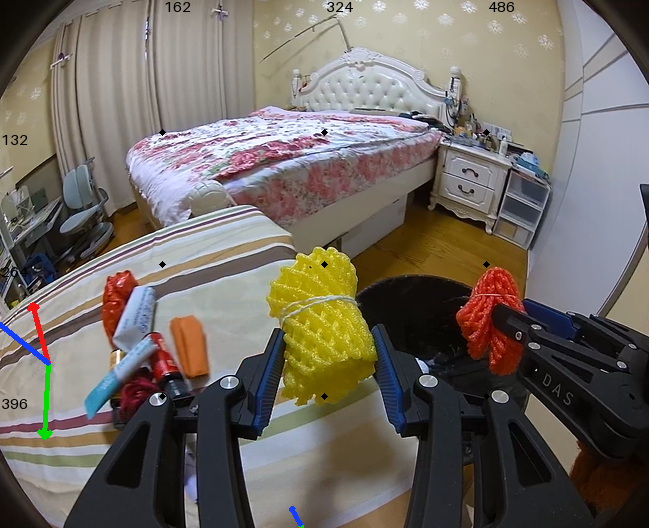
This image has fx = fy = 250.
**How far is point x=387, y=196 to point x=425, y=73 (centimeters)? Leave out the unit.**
139.5

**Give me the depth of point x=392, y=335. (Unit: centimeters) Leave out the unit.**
38.1

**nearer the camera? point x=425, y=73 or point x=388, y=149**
point x=388, y=149

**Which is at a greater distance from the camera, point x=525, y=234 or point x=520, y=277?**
point x=525, y=234

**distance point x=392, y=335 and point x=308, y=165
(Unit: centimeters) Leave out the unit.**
58.0

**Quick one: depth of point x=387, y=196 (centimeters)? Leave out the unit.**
122.1

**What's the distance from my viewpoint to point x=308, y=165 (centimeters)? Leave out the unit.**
72.6

